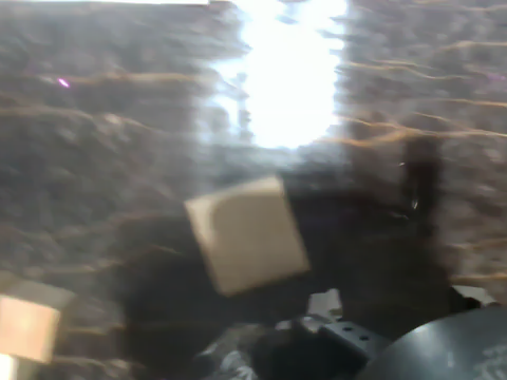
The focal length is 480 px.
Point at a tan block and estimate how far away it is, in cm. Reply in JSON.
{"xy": [244, 226], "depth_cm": 27.6}
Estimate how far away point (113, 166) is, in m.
0.268
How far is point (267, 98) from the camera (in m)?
0.270
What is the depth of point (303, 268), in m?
0.281
